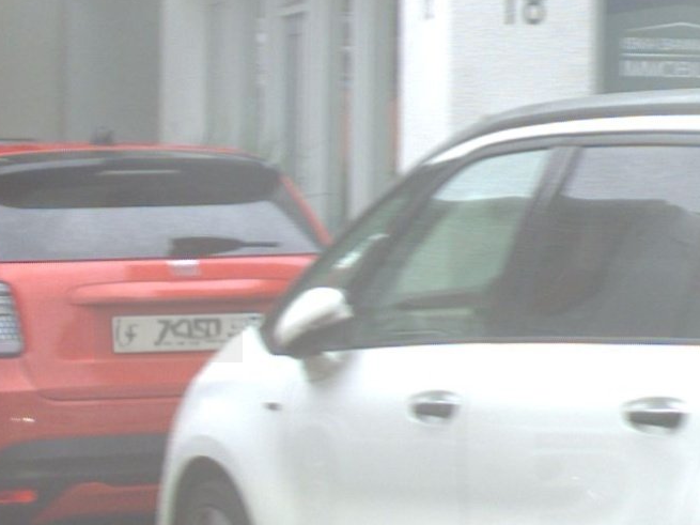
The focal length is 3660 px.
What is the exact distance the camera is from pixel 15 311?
1198 cm

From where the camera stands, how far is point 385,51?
19295 mm

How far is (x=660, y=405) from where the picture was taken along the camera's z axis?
25.3 feet

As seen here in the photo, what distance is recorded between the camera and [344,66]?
20.4m

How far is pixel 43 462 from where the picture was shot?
11861 millimetres
